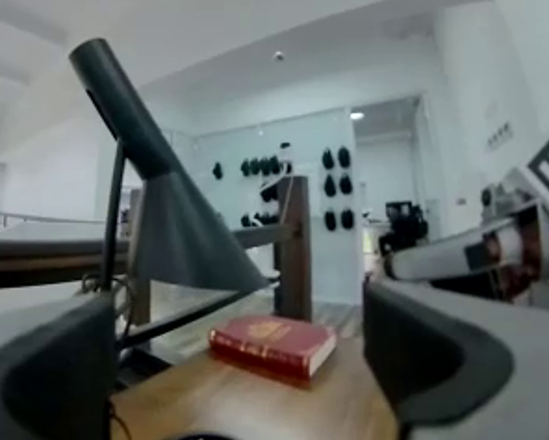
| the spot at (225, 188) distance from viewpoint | 4.22 metres |
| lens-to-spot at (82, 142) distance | 3.09 metres |
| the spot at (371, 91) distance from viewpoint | 3.27 metres |
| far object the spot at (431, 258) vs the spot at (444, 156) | the spot at (444, 156) |
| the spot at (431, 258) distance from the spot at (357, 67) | 3.83 metres |
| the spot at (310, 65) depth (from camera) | 3.56 metres |
